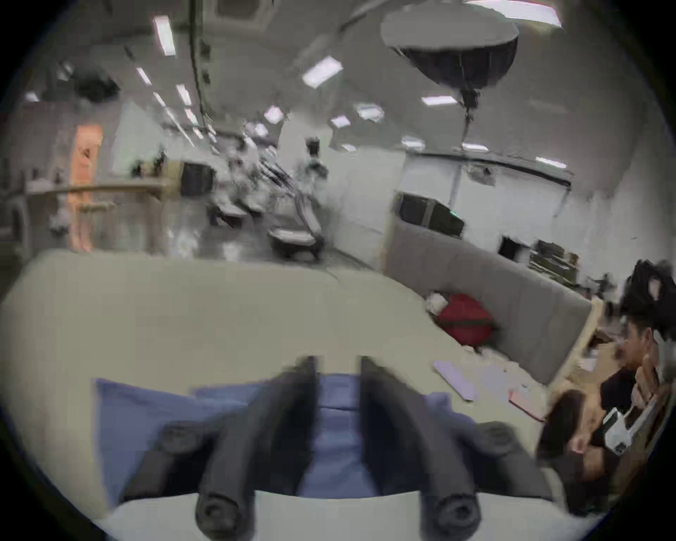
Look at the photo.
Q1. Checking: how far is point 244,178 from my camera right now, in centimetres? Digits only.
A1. 296.0

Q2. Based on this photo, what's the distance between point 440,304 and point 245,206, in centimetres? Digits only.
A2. 447.8

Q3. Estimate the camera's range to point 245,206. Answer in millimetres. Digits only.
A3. 4102

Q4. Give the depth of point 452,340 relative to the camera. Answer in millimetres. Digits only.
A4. 644

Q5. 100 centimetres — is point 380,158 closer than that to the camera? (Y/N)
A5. N

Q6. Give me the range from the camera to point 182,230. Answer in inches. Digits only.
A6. 99.4

